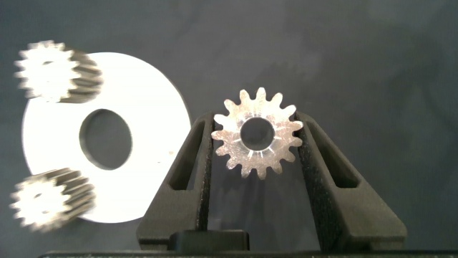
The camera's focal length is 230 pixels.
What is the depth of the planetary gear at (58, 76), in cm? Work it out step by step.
Actual size ≈ 4.0 cm
Opposite edges: (58, 44), (58, 101)
Apparent size = 101 - 44 = 57 px
Depth = focal length · actual size / apparent size = 230 · 4.0 / 57 = 16.1 cm
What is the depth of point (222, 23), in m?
0.179
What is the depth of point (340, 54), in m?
0.173
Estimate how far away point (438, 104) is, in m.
0.171
